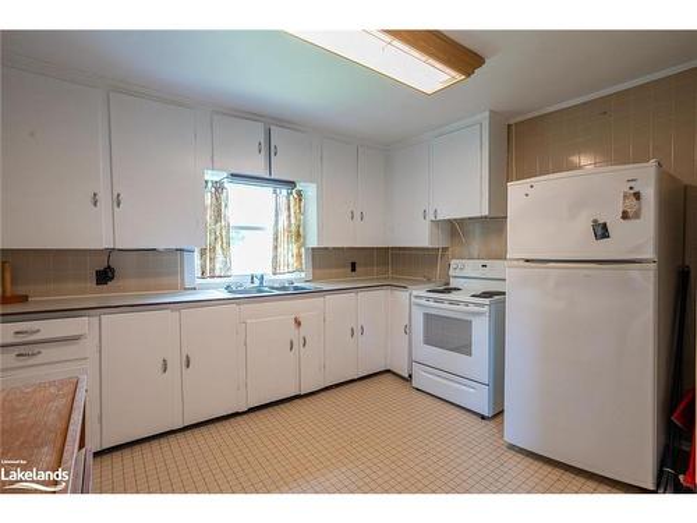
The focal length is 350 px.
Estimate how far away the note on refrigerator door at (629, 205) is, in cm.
168.5
